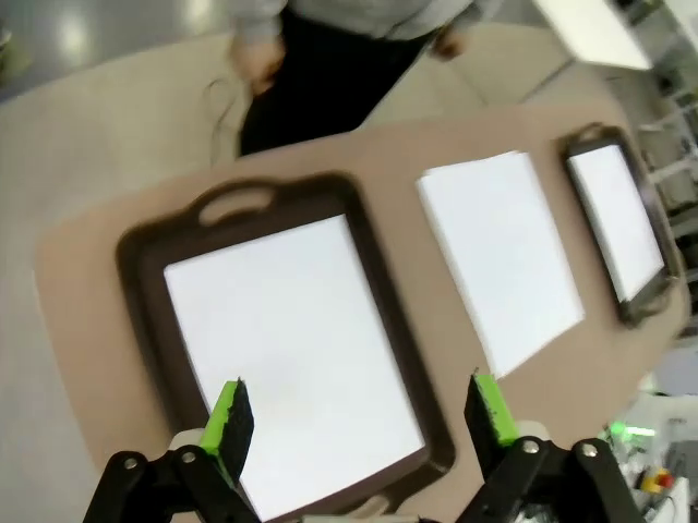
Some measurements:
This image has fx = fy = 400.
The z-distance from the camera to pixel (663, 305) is 62.1cm.
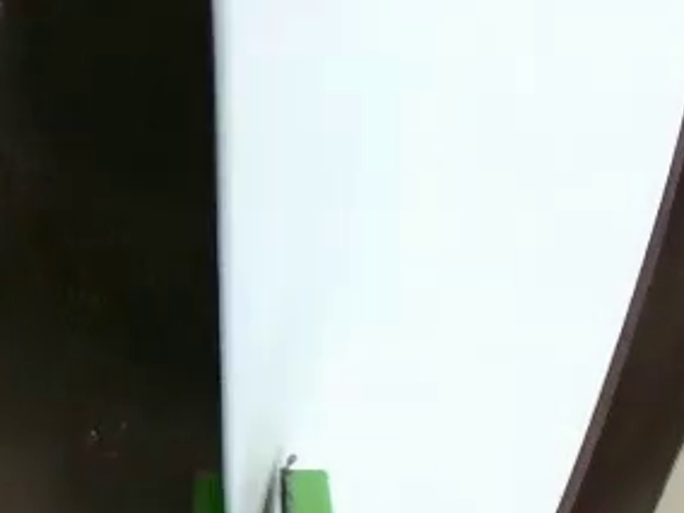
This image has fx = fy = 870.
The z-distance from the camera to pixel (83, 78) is 14.7cm.
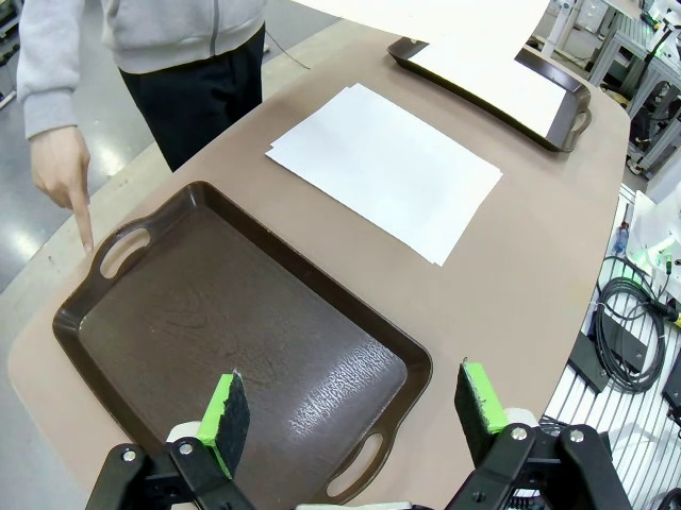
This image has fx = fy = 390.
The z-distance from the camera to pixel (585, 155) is 59.9cm.
